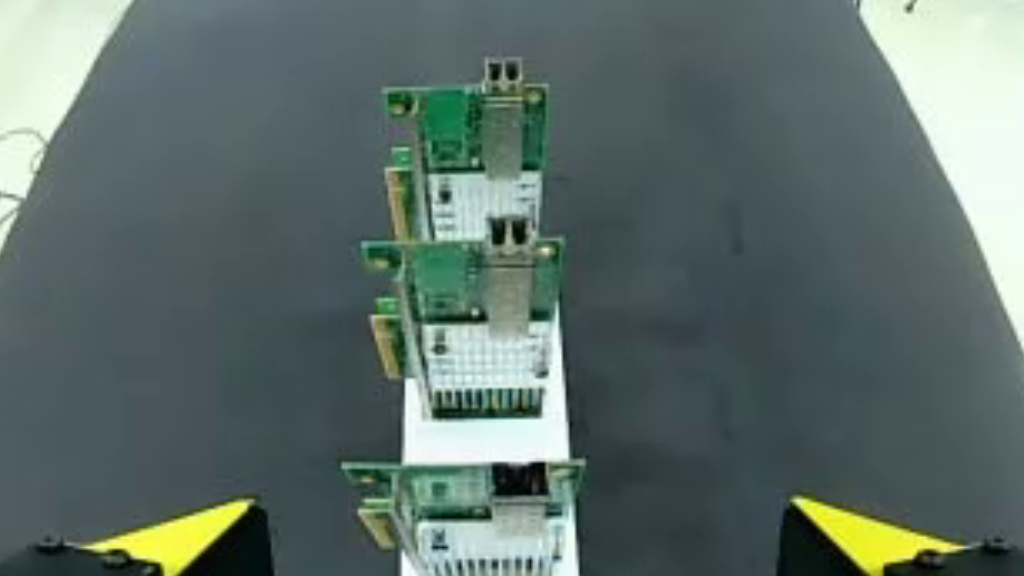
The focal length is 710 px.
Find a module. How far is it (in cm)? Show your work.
Location: (466, 172)
Endpoints: (396, 149), (543, 149)
Apparent size = 543 - 396 = 147 px
Real size ≈ 6.2 cm
Distance = focal length * real size / apparent size = 710 * 6.2 / 147 = 29.9 cm
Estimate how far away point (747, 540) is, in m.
0.31
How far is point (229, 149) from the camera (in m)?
0.45
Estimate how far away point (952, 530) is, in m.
0.30
